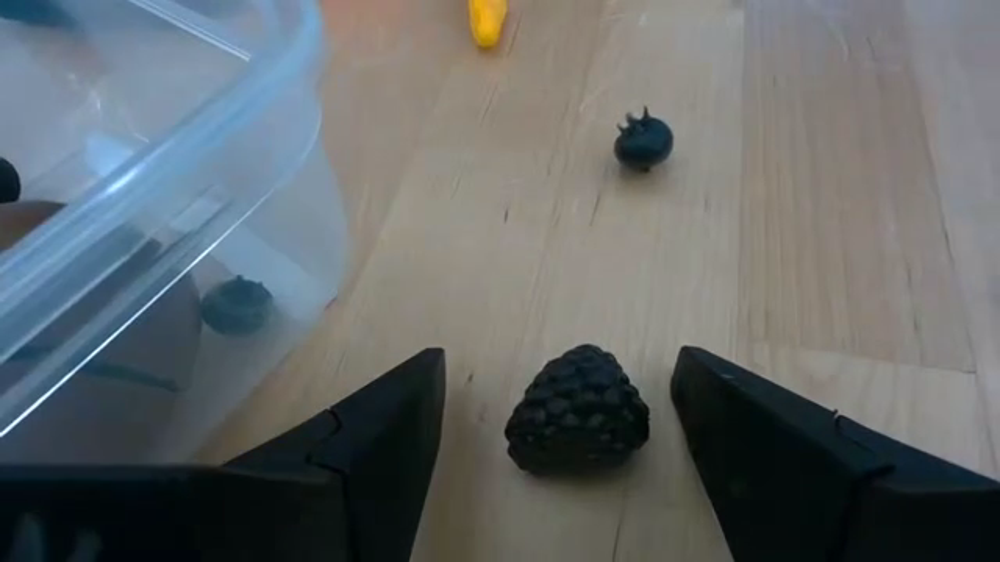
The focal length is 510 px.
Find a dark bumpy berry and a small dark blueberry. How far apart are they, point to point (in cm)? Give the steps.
Dark bumpy berry: at (578, 409), depth ≈ 9.5 cm
Small dark blueberry: at (641, 141), depth ≈ 13.3 cm
Difference across the image ≈ 6.5 cm
Depth difference = 13.3 - 9.5 = 3.8 cm
Straight-line distance = √(difference across the image² + depth difference²) = √(6.5² + 3.8²) = 7.5 cm
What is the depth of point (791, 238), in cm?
12.6
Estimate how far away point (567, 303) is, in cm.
12.4
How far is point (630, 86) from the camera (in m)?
0.160
